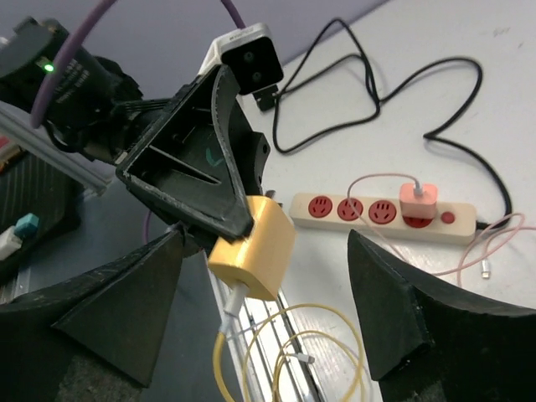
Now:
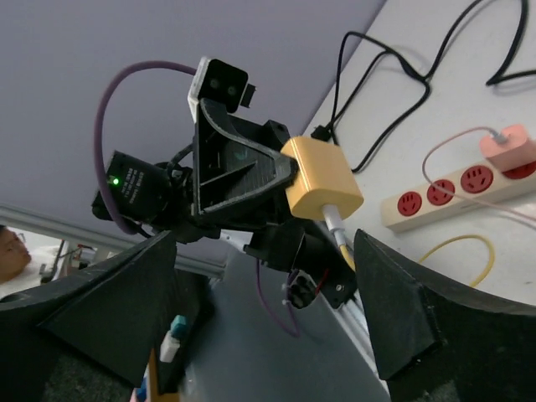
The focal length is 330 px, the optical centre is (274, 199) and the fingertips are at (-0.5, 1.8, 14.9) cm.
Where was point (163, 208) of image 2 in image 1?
[91, 124]
